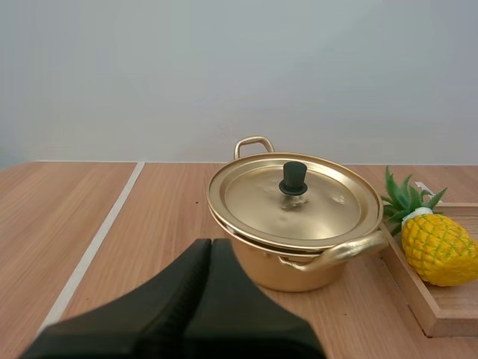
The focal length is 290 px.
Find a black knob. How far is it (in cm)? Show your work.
Pixel: (293, 186)
Edge pixels: (293, 161), (293, 195)
Size in the image = 195 - 161 = 34 px
Actual size: about 3.2 cm
Depth = focal length * actual size / size in the image = 290 * 3.2 / 34 = 27.3 cm
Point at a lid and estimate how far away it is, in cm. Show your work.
Pixel: (293, 201)
Edge pixels: (207, 190), (381, 212)
Size in the image = sqrt((381 - 207)^2 + (212 - 190)^2) = 175 px
Actual size: about 16.5 cm
Depth = focal length * actual size / size in the image = 290 * 16.5 / 175 = 27.3 cm
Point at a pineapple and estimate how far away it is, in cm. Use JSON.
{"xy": [441, 250], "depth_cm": 24.6}
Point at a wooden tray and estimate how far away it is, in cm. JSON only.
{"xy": [445, 312], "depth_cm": 23.1}
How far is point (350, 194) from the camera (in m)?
0.298
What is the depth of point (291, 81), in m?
0.430
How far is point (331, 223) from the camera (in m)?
0.251
